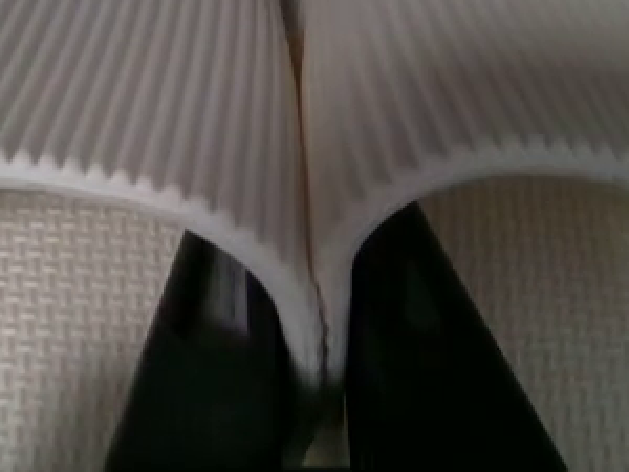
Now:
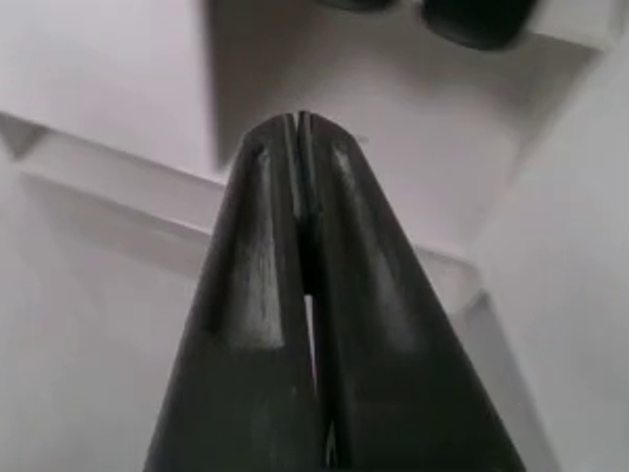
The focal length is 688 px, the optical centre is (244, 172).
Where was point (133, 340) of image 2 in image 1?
out of view
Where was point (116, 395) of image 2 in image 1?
out of view
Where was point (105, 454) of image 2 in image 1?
out of view
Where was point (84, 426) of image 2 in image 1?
out of view
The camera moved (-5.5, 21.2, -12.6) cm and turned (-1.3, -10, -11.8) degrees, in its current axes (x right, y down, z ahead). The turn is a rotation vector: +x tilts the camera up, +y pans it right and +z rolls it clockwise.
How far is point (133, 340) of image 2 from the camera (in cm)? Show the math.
Match in image 1: out of view, so can't triangulate
Depth ≈ 80.5 cm
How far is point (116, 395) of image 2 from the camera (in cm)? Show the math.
Match in image 1: out of view, so can't triangulate
Depth ≈ 78.1 cm
